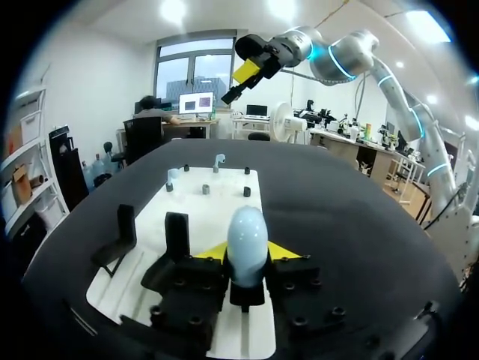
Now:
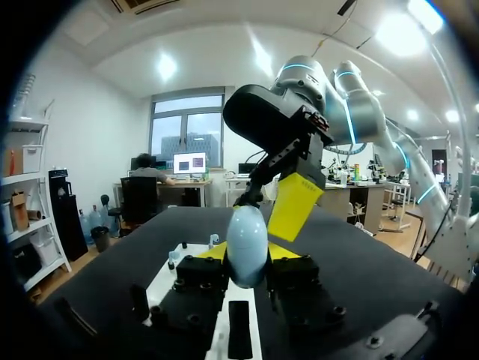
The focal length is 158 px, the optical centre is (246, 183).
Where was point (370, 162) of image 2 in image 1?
[382, 126]
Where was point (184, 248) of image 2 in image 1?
[185, 171]
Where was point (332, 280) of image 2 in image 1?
[347, 218]
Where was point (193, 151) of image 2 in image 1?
[200, 91]
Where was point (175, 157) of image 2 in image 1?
[181, 98]
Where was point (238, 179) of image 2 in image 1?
[246, 120]
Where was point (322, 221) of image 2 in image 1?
[333, 163]
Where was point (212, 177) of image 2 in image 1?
[218, 117]
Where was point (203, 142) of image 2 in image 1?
[210, 85]
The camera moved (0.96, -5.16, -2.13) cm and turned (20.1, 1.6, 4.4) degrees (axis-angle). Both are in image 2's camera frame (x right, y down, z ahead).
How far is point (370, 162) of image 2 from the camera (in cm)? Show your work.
Same point in image 1: (382, 126)
Lens distortion: too large to triangulate
Depth ~ 142.2 cm
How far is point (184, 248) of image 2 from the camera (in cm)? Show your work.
Same point in image 1: (185, 171)
Lens distortion: too large to triangulate
Depth ~ 29.9 cm
